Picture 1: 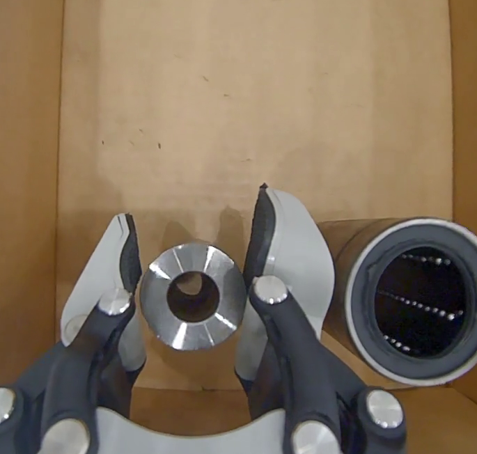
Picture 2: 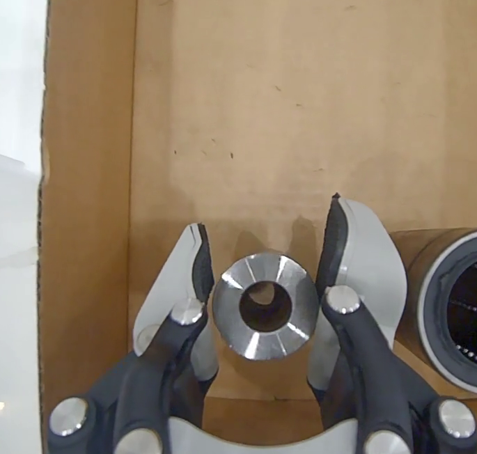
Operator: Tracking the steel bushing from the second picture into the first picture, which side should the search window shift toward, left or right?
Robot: Left.
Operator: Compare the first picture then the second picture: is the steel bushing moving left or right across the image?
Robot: Right.
